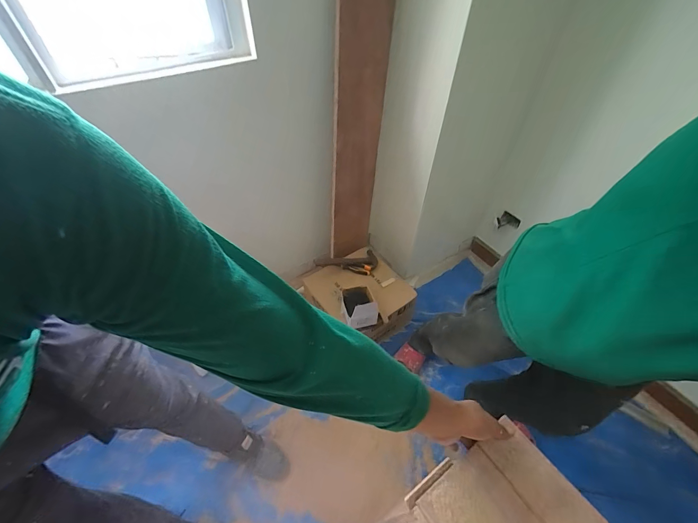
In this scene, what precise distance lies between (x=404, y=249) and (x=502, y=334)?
3.688ft

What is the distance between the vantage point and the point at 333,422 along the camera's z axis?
1243 millimetres

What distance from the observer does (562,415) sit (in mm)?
794

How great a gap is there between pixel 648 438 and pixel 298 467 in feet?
4.232

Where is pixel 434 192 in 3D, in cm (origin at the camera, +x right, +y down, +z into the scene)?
(42.2, -33.7, 155.5)

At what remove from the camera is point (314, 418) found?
122.9 cm

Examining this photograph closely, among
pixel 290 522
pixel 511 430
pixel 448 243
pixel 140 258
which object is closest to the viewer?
pixel 140 258

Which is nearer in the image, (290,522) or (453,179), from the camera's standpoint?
(290,522)

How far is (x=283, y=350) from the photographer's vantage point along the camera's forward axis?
271mm

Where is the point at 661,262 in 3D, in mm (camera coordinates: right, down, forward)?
(330, 1, 335)

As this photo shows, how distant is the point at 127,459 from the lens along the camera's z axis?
1.122m

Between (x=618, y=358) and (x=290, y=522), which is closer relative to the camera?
(x=618, y=358)

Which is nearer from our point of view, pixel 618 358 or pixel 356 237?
pixel 618 358

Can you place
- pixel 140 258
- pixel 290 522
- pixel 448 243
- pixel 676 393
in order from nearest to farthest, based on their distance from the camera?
1. pixel 140 258
2. pixel 290 522
3. pixel 676 393
4. pixel 448 243

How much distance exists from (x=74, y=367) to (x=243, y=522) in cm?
85.4

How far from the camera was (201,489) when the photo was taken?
1083 mm

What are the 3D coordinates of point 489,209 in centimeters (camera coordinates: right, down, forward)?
(68.4, -25.4, 154.3)

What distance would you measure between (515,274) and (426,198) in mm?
1048

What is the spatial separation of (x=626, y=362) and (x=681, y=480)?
116.3 centimetres

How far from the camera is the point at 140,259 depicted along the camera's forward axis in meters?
0.181

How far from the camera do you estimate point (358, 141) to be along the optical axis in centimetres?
142.1

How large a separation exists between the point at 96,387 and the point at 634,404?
177.5 cm

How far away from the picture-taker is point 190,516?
102.9 cm
